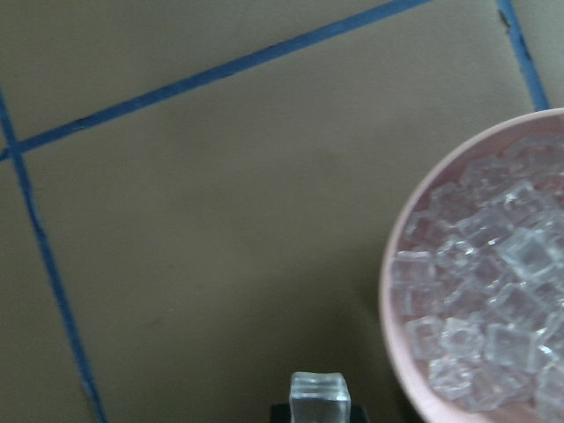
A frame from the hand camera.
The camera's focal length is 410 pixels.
In this picture, how far from the camera is the spot at pixel x=204, y=137?
Roughly 324 millimetres
I want to know how far the spot at pixel x=35, y=132 is from the camera.
Roughly 339 millimetres
Would the spot at pixel x=142, y=174 be more than 700 millimetres from the camera in this shot?
No
What is the Euclidean distance between the spot at pixel x=35, y=132 and the spot at pixel x=18, y=158?
Roughly 26 millimetres
Tell me the distance between the spot at pixel x=181, y=374 and the spot at pixel x=204, y=137.
Roughly 192 millimetres
Give an estimate of the distance between the spot at pixel x=547, y=389 and the spot at pixel x=370, y=63.
Roughly 248 millimetres
